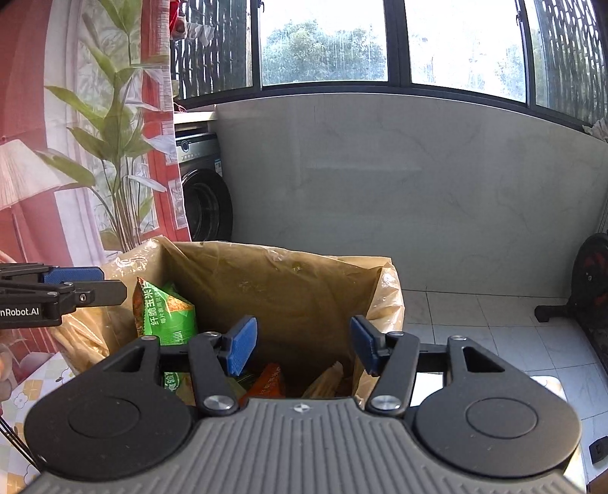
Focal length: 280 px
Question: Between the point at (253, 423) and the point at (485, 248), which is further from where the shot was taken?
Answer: the point at (485, 248)

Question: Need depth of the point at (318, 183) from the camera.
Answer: approximately 132.4 cm

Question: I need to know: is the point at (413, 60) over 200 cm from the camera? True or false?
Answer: false

